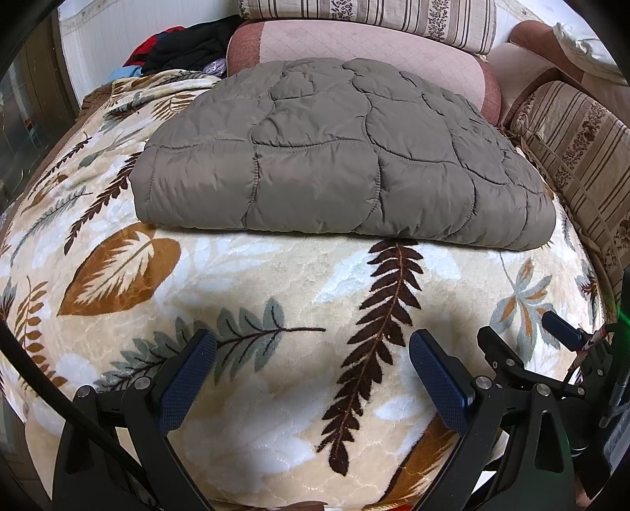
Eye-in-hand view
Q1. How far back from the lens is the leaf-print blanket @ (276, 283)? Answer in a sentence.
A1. The leaf-print blanket @ (276, 283) appears at a camera distance of 204 mm.

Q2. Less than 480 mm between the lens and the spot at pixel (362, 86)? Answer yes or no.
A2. Yes

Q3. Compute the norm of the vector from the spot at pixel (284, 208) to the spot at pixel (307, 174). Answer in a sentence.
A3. The distance from the spot at pixel (284, 208) to the spot at pixel (307, 174) is 32 mm.

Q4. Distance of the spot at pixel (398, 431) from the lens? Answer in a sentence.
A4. The camera sees the spot at pixel (398, 431) at a depth of 142 mm.

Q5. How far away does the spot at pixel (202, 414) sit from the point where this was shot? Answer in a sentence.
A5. From the lens, the spot at pixel (202, 414) is about 139 mm away.

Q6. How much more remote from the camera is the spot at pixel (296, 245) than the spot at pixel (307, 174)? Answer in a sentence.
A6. The additional distance from the camera to the spot at pixel (296, 245), beyond the spot at pixel (307, 174), is 57 mm.

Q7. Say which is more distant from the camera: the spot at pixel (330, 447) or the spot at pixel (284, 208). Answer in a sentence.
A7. Checking the spot at pixel (330, 447) against the spot at pixel (284, 208), the farther from the camera turns out to be the spot at pixel (284, 208).

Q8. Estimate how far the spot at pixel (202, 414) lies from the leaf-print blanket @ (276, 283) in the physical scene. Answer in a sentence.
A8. Between the leaf-print blanket @ (276, 283) and the spot at pixel (202, 414), the distance is 124 mm.

